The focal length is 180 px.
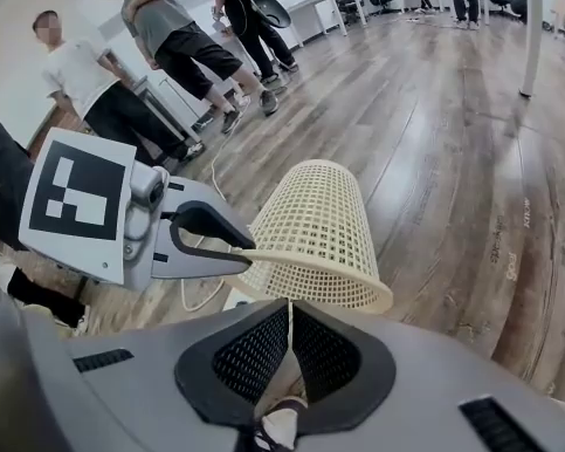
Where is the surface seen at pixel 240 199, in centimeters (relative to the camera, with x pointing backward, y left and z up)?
(-72.1, 17.7, 10.9)

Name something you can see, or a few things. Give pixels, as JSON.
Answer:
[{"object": "basket", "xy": [319, 220]}]

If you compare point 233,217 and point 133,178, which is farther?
point 233,217

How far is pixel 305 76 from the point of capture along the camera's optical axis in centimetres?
119.7

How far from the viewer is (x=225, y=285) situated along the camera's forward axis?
54.4 centimetres

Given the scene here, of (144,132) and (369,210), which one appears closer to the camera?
(369,210)

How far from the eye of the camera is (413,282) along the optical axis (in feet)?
0.999

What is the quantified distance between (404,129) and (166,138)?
1.537 m

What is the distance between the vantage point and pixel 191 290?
60.3cm

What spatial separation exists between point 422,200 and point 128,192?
1.738 feet

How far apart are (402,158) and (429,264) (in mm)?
323

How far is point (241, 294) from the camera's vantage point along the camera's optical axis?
47.0 cm

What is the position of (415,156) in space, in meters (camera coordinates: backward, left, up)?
(-0.423, -0.400, 0.204)

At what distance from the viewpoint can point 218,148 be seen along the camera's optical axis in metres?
1.170

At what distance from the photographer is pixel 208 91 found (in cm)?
105.8

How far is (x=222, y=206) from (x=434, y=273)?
409 mm

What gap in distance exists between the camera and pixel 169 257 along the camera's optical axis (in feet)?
0.434

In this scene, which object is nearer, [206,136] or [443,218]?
[443,218]
